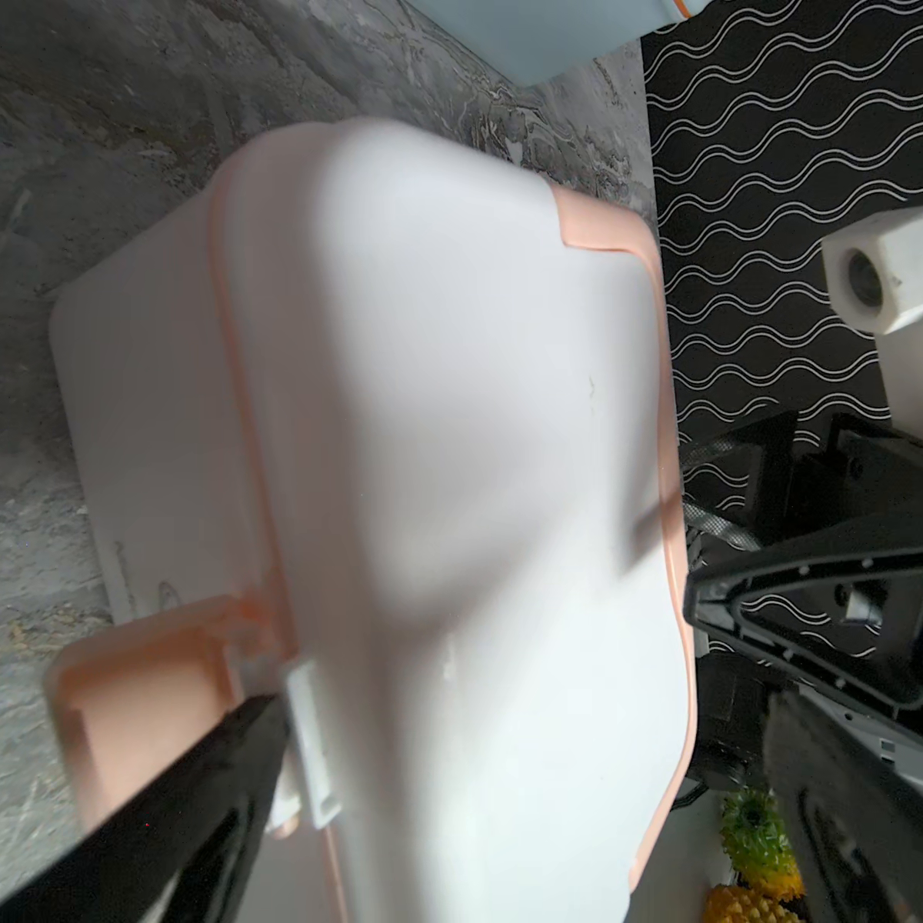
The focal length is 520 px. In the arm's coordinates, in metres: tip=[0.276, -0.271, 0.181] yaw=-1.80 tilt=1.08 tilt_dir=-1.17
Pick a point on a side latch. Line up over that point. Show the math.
Side latch: at (308, 734)
Going straight down, the gripper lands at: (460, 707)
Error right in the image ≈ -0.021 m
Error up in the image ≈ -0.002 m
Image right, in the arm's axes = (cos(yaw), sin(yaw)) = (cos(-1.80), sin(-1.80)) = (-0.227, -0.974)
Image up, in the arm's axes = (-sin(yaw), cos(yaw)) = (0.974, -0.227)
Move = error right × image right + error up × image up = -0.021 × (-0.227, -0.974) + (-0.002) × (0.974, -0.227) = (0.003, 0.021) m
Target = tip + move = (0.276, -0.271) + (0.003, 0.021) = (0.279, -0.250) m
Length of the move = √(0.003² + 0.021²) = 0.021 m
Lined up before moving (within 0.02 m)? 0.021 ≥ 0.02, so no
